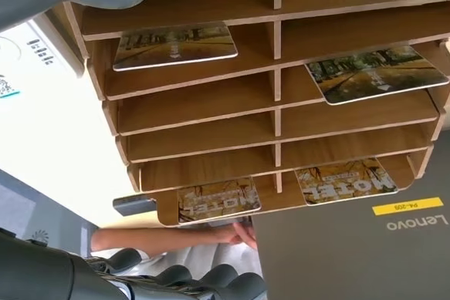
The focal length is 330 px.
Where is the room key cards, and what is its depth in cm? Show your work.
Location: (175, 45)
Endpoints: (116, 51), (232, 38)
Apparent size = √((232 - 116)² + (51 - 38)²) = 117 px
Physical size ≈ 5.4 cm
Depth = focal length · physical size / apparent size = 330 · 5.4 / 117 = 15.2 cm
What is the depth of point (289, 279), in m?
0.360
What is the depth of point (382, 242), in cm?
36.0
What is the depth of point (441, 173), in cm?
39.3
